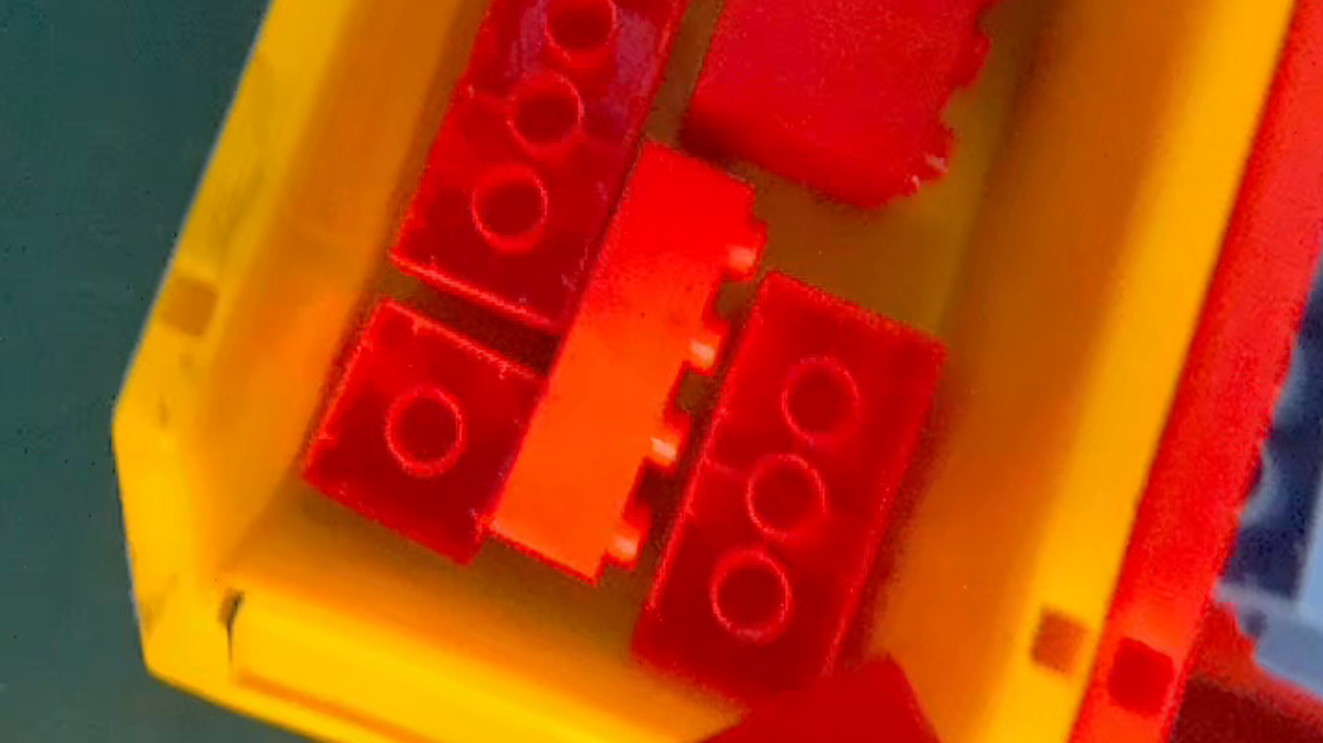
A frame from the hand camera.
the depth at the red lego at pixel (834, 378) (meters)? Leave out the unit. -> 0.204
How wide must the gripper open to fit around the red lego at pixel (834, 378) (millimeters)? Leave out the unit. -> 32
